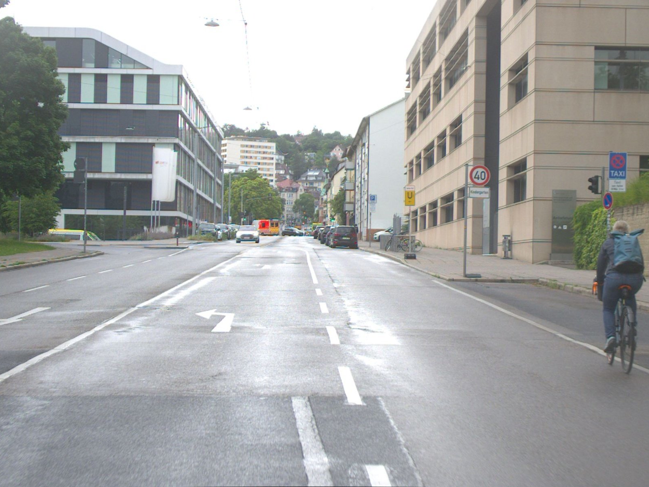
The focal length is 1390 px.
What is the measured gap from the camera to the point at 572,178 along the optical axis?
54.0 m

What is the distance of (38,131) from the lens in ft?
238

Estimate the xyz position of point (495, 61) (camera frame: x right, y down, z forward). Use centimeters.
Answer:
(899, -951, 7327)

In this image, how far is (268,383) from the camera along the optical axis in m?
12.9

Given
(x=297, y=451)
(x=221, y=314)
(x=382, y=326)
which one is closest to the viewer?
(x=297, y=451)

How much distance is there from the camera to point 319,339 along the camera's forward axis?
59.0ft

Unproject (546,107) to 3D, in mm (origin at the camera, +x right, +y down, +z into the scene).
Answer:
(8604, -5247, 54081)

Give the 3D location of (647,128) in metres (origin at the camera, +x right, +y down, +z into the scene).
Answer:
(12.53, -4.42, 54.08)

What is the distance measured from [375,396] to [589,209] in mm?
36172

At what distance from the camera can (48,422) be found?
34.4 feet

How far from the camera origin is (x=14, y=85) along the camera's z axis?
238 ft

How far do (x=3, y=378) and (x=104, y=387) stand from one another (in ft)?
4.19

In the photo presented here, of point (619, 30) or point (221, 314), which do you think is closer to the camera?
point (221, 314)

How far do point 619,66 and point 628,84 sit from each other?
0.79 metres

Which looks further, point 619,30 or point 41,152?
point 41,152

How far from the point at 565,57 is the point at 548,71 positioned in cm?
83

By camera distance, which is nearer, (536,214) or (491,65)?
(536,214)

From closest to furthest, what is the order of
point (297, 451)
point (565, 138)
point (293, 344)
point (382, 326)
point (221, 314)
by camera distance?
point (297, 451) → point (293, 344) → point (382, 326) → point (221, 314) → point (565, 138)

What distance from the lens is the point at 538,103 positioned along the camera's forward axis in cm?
5625

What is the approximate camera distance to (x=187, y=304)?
82.8 ft

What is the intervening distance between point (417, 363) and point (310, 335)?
3.72m

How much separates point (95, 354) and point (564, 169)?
4060 cm

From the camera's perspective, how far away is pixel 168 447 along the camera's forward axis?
9.42m
